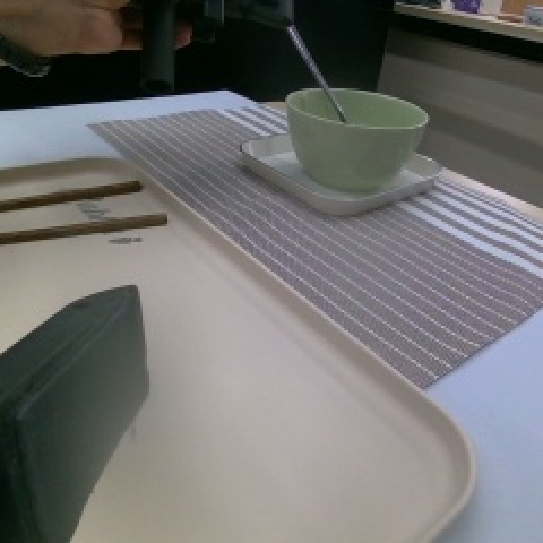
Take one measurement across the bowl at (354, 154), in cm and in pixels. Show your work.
Physical size ≈ 10.1 cm
Opposite edges: (290, 127), (412, 152)
Size in the image = √((412 − 290)² + (152 − 127)²) = 125 px
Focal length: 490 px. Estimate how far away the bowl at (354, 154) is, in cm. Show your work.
Distance from the camera = focal length × physical size ÷ size in the image = 490 × 10.1 ÷ 125 = 39.6 cm
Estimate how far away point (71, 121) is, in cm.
50.7
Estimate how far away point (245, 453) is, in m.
0.196
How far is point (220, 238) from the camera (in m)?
0.319
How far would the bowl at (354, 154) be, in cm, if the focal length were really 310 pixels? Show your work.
Distance from the camera = focal length × physical size ÷ size in the image = 310 × 10.1 ÷ 125 = 25.0 cm
